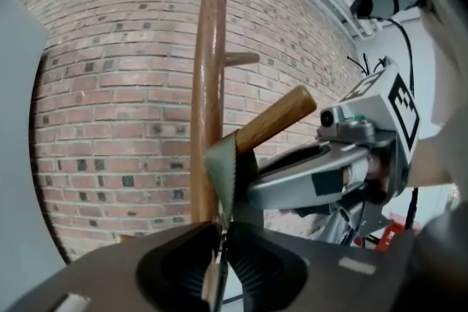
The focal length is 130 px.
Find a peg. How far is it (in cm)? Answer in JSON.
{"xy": [277, 118], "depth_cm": 7.0}
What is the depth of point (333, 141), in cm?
10.7
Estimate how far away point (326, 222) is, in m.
0.89
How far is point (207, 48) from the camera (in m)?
0.10
